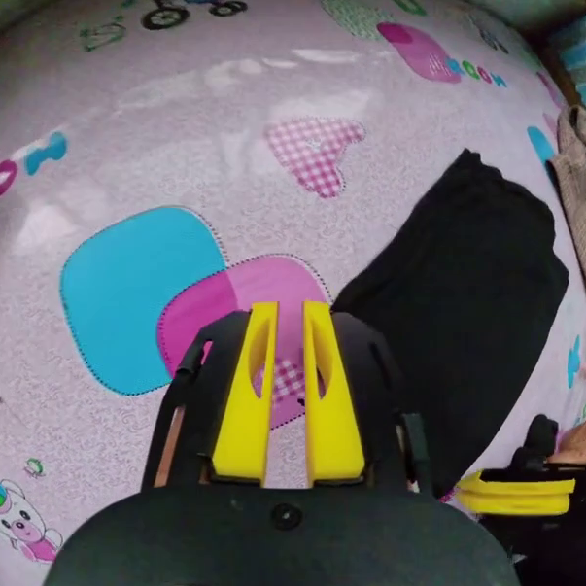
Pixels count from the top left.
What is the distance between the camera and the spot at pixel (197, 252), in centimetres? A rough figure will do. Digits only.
18
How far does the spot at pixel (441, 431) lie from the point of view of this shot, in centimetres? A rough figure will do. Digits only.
22
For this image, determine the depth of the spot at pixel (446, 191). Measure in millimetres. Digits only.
229
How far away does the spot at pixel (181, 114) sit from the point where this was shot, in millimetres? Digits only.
185
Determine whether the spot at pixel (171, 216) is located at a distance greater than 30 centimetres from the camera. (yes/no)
No
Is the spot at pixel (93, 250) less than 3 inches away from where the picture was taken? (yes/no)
No
